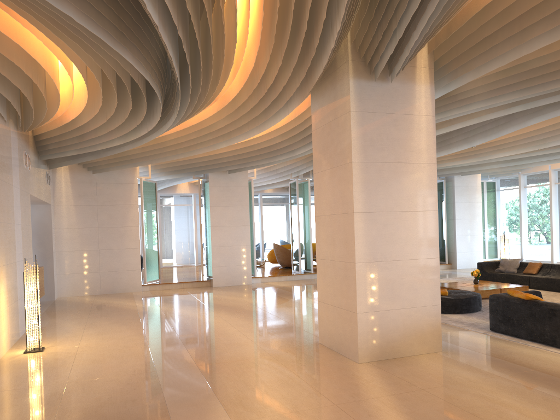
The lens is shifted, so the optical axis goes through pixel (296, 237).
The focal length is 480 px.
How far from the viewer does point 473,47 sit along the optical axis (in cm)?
577

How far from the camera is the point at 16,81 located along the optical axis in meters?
6.52

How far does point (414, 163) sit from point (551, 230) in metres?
13.2

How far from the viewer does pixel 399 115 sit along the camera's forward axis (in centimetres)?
621

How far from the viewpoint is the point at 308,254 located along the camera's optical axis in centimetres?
1666

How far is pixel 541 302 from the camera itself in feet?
21.7

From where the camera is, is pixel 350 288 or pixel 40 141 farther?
pixel 40 141

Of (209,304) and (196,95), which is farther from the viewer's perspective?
(209,304)

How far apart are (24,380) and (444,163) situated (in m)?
12.8

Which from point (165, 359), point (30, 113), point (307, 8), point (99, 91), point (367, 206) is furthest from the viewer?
point (30, 113)

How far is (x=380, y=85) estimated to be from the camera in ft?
20.1

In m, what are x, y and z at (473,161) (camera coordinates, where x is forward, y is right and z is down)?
(14.22, 5.19, -2.26)

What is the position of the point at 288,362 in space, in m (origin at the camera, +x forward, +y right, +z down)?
(6.19, -0.11, 1.59)

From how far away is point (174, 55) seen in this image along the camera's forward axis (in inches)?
209

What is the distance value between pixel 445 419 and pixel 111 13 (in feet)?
15.5

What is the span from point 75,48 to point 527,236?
17.2 meters

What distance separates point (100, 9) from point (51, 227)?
10297 mm

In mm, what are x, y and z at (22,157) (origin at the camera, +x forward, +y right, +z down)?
(9229, -5216, -1527)

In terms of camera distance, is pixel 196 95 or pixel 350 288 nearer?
pixel 350 288

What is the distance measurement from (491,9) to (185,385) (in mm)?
5202

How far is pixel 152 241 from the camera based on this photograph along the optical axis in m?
15.2

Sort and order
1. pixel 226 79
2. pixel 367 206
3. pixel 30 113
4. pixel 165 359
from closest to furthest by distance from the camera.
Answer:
pixel 367 206 < pixel 165 359 < pixel 226 79 < pixel 30 113

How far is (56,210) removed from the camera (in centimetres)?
1372
